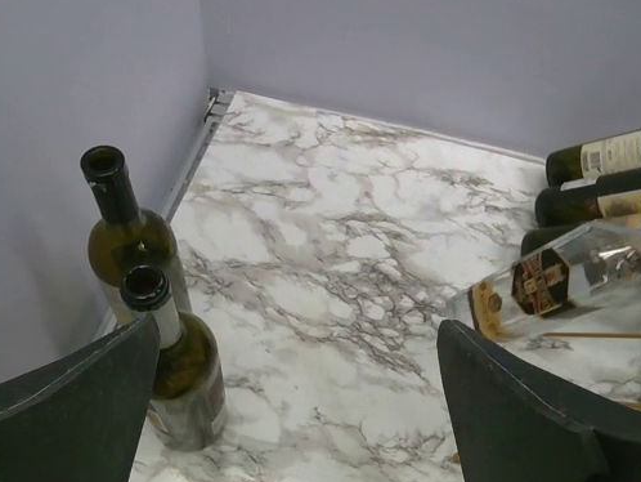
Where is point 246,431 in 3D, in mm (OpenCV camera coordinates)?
(-80, 204, 533)

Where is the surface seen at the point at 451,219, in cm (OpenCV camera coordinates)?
(19.0, -3.0, 73.7)

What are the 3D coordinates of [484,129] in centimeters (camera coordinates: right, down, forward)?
(26.6, -18.0, 82.6)

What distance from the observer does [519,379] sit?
0.095m

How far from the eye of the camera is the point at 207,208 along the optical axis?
2.297ft

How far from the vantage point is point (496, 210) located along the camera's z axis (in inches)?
29.81

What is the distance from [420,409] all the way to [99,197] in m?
0.408

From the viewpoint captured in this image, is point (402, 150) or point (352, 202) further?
point (402, 150)

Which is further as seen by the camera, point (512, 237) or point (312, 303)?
point (512, 237)

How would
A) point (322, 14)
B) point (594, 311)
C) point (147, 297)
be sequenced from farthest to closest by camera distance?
1. point (322, 14)
2. point (594, 311)
3. point (147, 297)

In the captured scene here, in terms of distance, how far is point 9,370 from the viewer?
1.479 feet

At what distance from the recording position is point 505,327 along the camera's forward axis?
489 millimetres

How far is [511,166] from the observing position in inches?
32.12

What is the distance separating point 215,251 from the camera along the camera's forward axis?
0.660 meters

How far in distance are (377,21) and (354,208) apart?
26.3 centimetres

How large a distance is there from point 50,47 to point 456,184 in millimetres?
564

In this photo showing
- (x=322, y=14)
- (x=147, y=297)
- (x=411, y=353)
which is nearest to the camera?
(x=147, y=297)

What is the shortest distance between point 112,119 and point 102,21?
99 millimetres

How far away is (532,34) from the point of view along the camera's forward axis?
69.2cm

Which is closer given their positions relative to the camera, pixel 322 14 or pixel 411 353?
pixel 411 353

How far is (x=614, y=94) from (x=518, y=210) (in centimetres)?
21.1

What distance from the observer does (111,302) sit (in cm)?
44.9

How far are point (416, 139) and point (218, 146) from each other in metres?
0.316
